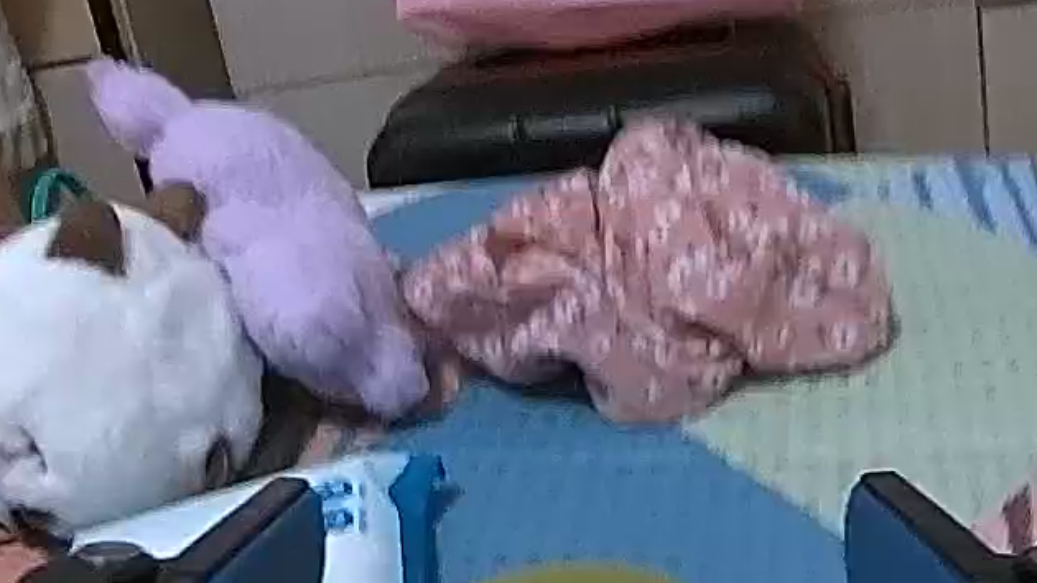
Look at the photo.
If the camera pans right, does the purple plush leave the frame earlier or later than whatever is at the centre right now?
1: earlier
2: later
1
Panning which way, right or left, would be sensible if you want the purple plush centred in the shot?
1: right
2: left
2
